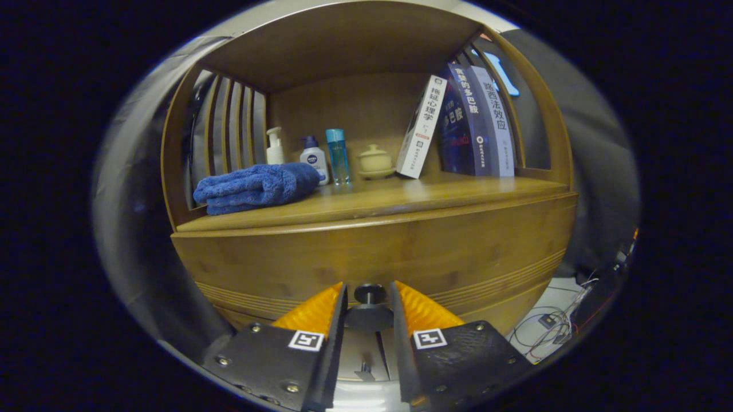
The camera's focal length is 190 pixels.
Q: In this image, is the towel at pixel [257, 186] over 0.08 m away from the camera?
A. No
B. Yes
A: B. Yes
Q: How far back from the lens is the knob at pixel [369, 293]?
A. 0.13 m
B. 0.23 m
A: A. 0.13 m
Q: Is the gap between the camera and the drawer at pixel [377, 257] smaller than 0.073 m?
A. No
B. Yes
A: A. No
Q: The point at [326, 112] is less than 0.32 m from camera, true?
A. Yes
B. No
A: B. No
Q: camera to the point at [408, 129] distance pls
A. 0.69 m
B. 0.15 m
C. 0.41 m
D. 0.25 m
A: C. 0.41 m
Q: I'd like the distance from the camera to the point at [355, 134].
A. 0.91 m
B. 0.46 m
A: B. 0.46 m
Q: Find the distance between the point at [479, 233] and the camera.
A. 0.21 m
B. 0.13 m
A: B. 0.13 m
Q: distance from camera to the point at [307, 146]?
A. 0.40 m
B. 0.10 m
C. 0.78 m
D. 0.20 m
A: A. 0.40 m
